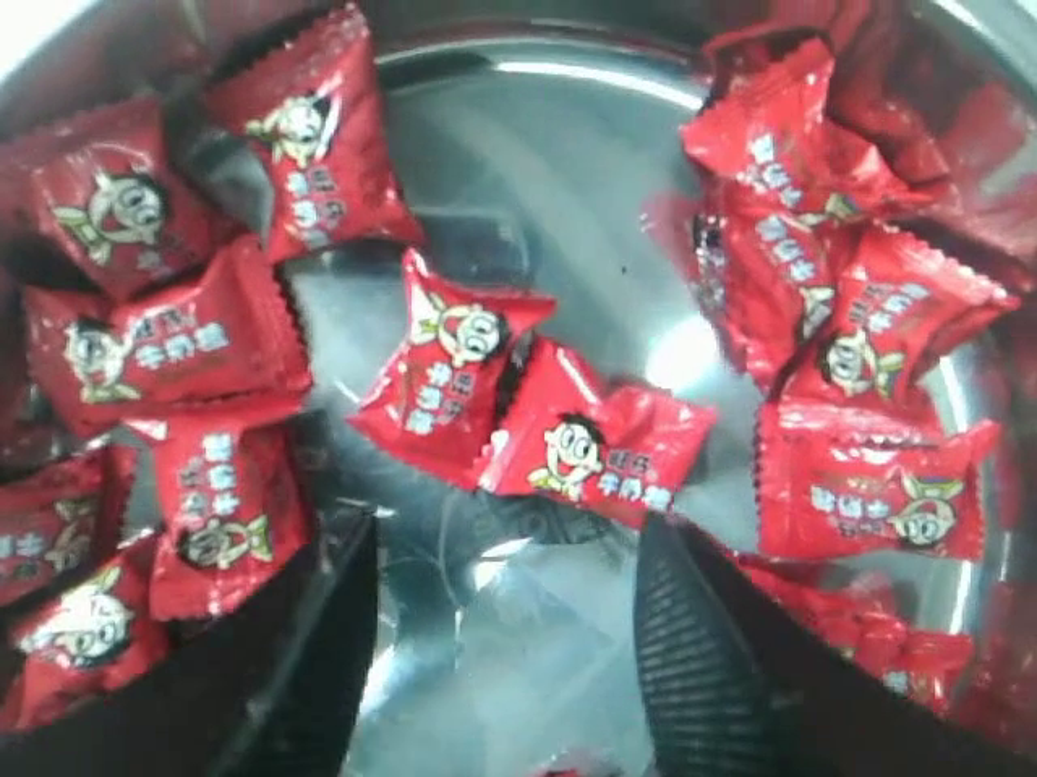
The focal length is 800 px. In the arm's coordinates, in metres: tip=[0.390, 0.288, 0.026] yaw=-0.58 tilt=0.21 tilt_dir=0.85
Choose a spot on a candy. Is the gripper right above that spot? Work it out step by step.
Candy: at (430, 408)
Going straight down, the gripper lands at: (506, 501)
Error right in the image ≈ -0.013 m
Error up in the image ≈ 0.019 m
Image right, in the arm's axes = (cos(yaw), sin(yaw)) = (cos(-0.58), sin(-0.58)) = (0.836, -0.548)
Image up, in the arm's axes = (-sin(yaw), cos(yaw)) = (0.548, 0.836)
Move = error right * image right + error up * image up = -0.013 * (0.836, -0.548) + 0.019 * (0.548, 0.836) = (0.000, 0.023) m
New position = tip + move = (0.390, 0.288) + (0.000, 0.023) = (0.390, 0.311) m
Distance to move = sqrt(0.000^2 + 0.023^2) = 0.023 m
Lined up (within 0.02 m)? 0.023 >= 0.02, so no
